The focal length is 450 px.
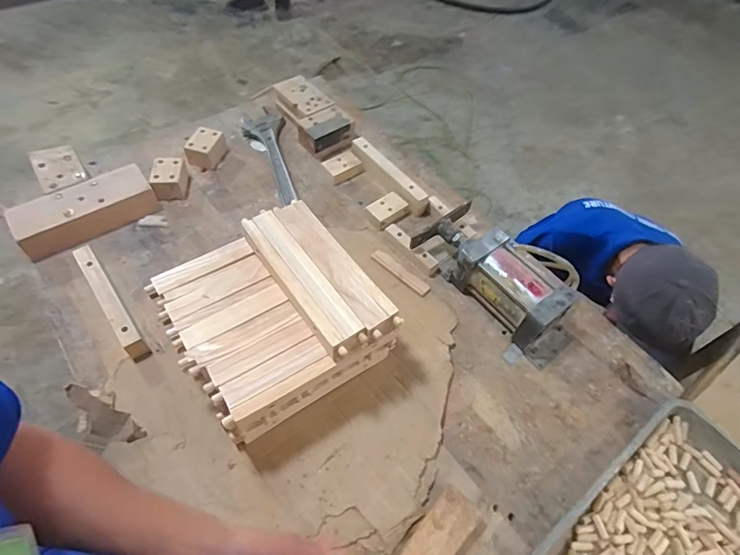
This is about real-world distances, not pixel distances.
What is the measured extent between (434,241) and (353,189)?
214 mm

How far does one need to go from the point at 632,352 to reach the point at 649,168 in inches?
76.89

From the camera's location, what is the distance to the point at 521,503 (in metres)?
0.63

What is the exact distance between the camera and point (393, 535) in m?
0.59

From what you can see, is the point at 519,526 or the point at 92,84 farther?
the point at 92,84

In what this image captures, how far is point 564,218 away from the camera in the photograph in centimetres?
114.5

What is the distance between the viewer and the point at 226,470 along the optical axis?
621 mm

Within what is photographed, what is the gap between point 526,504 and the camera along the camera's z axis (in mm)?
629

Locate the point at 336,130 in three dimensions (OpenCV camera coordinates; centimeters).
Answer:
(-7.3, -32.1, 96.9)

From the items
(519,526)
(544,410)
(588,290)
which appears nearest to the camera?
(519,526)

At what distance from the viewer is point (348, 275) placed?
63.6 centimetres

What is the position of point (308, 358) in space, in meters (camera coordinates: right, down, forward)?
(-0.082, 0.109, 0.602)

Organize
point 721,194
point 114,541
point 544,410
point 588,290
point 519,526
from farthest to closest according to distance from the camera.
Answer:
1. point 721,194
2. point 588,290
3. point 544,410
4. point 519,526
5. point 114,541

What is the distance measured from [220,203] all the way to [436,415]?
1.935ft

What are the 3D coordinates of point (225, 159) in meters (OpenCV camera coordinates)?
(-0.312, -0.257, 0.970)

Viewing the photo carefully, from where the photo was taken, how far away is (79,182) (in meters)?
0.82

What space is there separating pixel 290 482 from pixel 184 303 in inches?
11.44

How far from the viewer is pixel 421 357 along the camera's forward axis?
73.0 cm

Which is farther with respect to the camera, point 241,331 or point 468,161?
point 468,161

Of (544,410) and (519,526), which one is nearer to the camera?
(519,526)

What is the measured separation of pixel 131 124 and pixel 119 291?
1936 millimetres

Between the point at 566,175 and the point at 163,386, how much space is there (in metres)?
2.08

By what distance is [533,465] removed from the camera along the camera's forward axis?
0.66m
